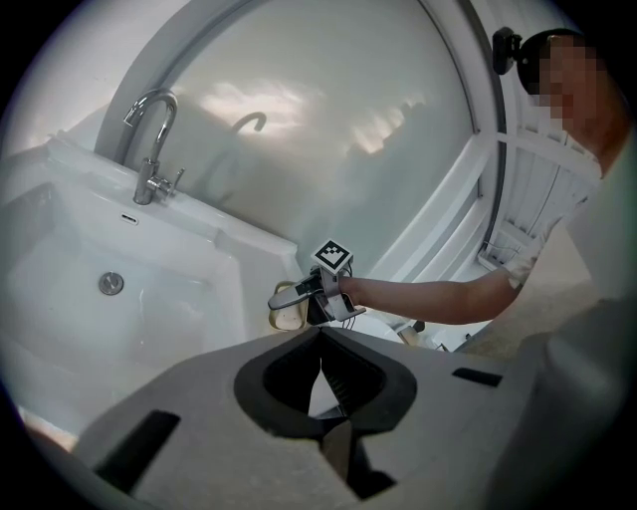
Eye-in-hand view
(1) Looking at this photo, what's the depth of the spot at pixel (x=377, y=266)? Reply in plain English.
Solution: The depth is 1192 millimeters.
(2) What's the spatial distance between the spot at pixel (x=410, y=127) and the dish at (x=285, y=315)? Reply in plain English.
Solution: They're about 1038 millimeters apart.
(3) the dish at (x=285, y=315) or the spot at pixel (x=437, y=162) nearer to camera
Reply in plain English.
Solution: That's the dish at (x=285, y=315).
(4) Which has the larger distance to the camera, the spot at pixel (x=410, y=127) or the spot at pixel (x=272, y=305)? Reply in plain English.
Solution: The spot at pixel (x=410, y=127) is the more distant one.
